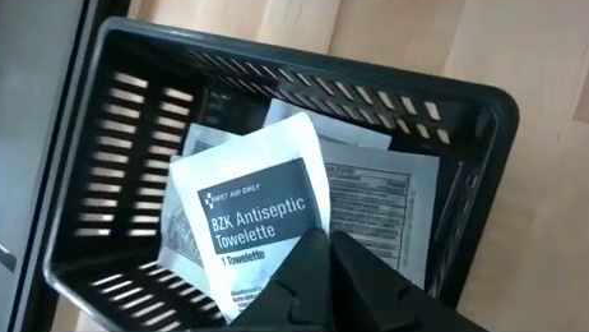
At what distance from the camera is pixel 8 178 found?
1874mm

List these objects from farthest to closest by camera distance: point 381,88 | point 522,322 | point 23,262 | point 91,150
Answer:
point 23,262 → point 91,150 → point 522,322 → point 381,88

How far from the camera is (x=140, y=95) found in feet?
0.592

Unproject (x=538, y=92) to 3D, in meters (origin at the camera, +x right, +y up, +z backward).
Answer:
(0.081, 0.024, -0.136)

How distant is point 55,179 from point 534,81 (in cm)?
23.8

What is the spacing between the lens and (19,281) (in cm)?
24.2

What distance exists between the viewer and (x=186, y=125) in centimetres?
20.0

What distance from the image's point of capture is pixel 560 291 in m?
0.129

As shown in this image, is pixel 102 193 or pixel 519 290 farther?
pixel 102 193

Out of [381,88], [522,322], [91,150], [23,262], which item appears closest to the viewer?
[381,88]

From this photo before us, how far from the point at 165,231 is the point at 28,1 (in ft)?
7.224

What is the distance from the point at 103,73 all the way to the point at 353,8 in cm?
10.5

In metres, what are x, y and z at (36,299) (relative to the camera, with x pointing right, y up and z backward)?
(-0.153, -0.079, -0.242)

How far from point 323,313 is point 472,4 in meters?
0.130

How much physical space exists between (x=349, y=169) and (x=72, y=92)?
0.555 feet

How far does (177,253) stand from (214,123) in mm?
63

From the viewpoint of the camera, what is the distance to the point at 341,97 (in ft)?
0.438

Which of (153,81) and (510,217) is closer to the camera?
(510,217)

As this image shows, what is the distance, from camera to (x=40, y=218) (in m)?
0.237

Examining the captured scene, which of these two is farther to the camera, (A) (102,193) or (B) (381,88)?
(A) (102,193)

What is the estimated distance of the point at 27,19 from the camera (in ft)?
6.178

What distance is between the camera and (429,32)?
0.155m

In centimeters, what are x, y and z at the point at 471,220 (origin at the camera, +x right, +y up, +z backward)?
(4.1, -1.3, -9.6)
